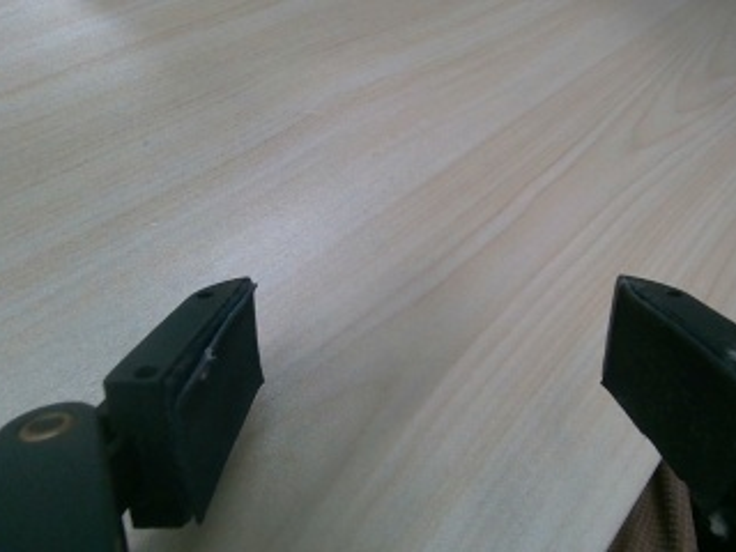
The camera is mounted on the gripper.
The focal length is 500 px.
depth order the spot at 649,346 vs the spot at 470,26 - farther = spot at 470,26
Euclidean the spot at 359,385–the spot at 594,330 (inches) = 3.1
the spot at 497,123 depth from viewpoint (inches) = 7.0
dist the spot at 355,394 to the spot at 497,123 (inches) = 4.4
direct distance the spot at 470,26–the spot at 688,265 (inches) = 4.8
the spot at 688,265 camera range (inches) = 6.9
